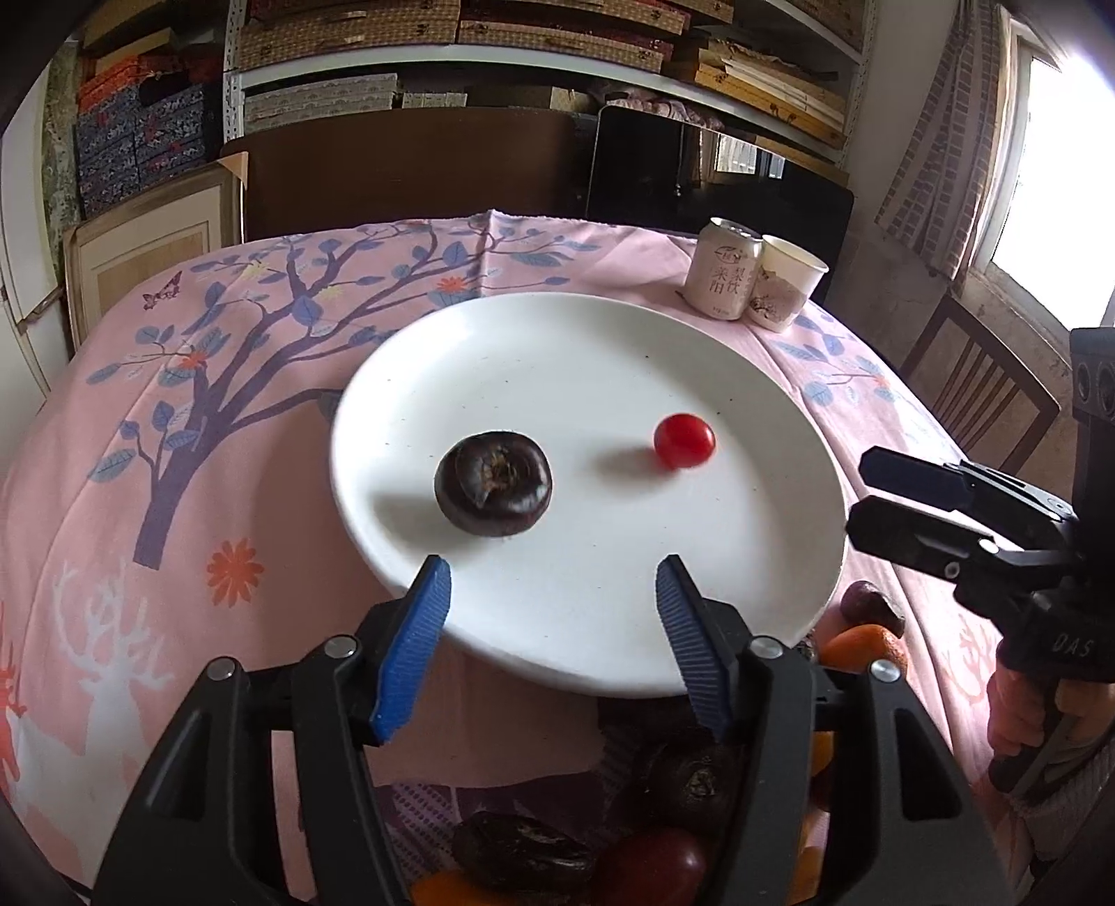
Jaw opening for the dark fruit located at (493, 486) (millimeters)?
roughly 44 millimeters
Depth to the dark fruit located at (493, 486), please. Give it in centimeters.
roughly 15.4 centimeters
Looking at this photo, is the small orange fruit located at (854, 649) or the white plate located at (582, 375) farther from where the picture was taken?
the white plate
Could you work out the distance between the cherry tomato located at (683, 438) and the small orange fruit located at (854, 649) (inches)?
roughly 5.1 inches
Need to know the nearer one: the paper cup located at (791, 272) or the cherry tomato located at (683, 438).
the cherry tomato
